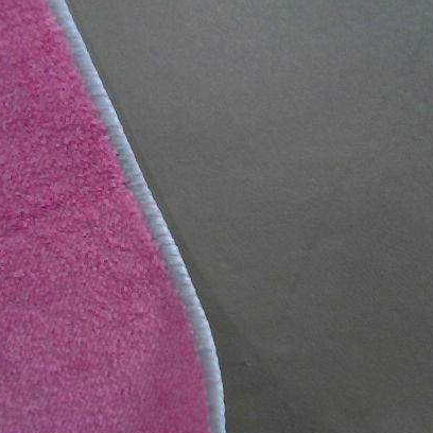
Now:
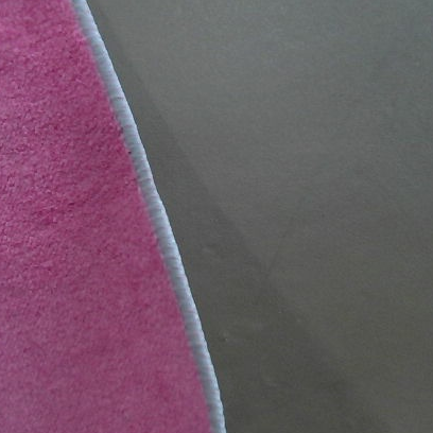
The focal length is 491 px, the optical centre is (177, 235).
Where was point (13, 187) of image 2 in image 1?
out of view
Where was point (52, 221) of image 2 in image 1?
[22, 226]
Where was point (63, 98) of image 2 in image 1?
[33, 91]
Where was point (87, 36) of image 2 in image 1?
[62, 26]
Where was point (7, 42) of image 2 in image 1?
out of view
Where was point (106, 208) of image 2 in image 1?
[83, 211]
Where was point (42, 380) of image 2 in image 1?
[16, 401]
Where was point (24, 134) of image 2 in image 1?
out of view
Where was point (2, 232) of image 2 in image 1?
out of view
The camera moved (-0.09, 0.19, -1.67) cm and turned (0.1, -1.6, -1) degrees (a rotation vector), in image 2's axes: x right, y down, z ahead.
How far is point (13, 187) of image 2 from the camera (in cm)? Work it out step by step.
Match in image 1: out of view, so can't triangulate
Depth by eye ≈ 20.7 cm
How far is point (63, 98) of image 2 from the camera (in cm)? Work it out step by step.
Match in image 1: (33, 91)
Lens distortion: small
With the camera's turn undone = (33, 91) rotated by (-0.1, 1.6, 1) degrees = (50, 91)
Disparity in x = 50 − 63 = -13 px
Pixels from centre = 50 − 177 = -127 px
Depth = (focal length × move right − pixels from centre × move ahead) / disparity = (491 × (-0.09) − (-127) × (-1.67)) / (-13) = (-44.19 − 212.09) / (-13) = -256.28 / (-13) = 19.7 cm
